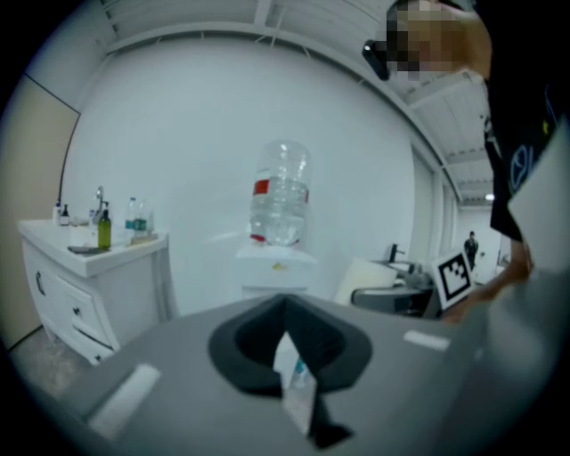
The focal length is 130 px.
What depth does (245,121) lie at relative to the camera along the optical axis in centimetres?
63.8

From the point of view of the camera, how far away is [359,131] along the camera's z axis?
892 millimetres

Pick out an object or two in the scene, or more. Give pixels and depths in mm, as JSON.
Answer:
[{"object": "dispenser", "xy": [273, 269], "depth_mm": 424}]

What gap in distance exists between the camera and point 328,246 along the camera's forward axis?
0.86m

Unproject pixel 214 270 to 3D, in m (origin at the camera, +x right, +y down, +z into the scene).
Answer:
(-0.391, 0.227, 0.660)

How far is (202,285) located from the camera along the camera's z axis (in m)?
0.64

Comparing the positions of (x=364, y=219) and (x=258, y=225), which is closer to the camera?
(x=258, y=225)

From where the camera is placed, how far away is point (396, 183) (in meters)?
1.07

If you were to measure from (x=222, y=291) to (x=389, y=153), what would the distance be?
179.2cm

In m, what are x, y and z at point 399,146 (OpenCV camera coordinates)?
(1.246, -0.907, 1.081)

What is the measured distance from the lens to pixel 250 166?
677 millimetres

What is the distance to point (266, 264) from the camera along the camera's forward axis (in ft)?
1.36

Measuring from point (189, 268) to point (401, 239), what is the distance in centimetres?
178.6

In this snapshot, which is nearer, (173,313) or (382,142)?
(173,313)

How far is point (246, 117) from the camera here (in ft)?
2.09

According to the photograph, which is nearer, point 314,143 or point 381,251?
point 314,143

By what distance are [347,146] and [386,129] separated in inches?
29.03

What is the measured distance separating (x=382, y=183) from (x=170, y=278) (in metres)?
1.68
